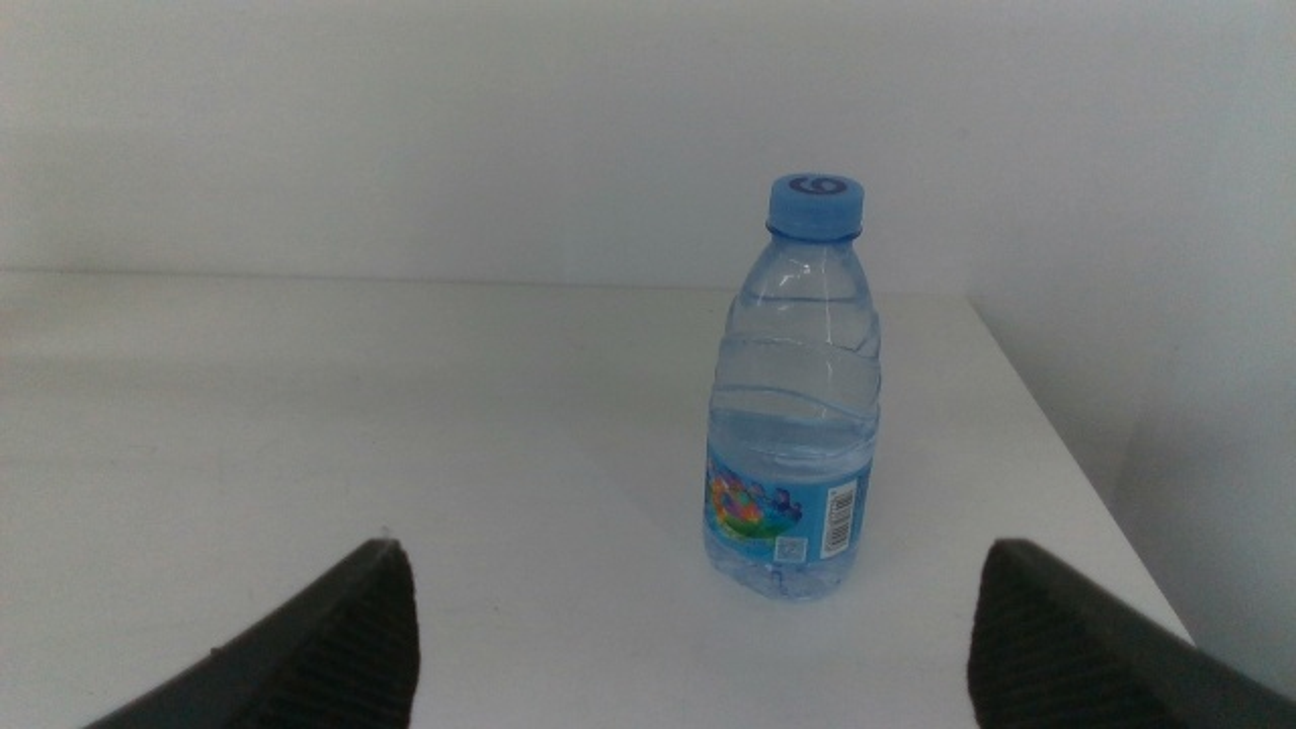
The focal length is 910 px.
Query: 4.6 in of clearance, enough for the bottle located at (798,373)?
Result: yes
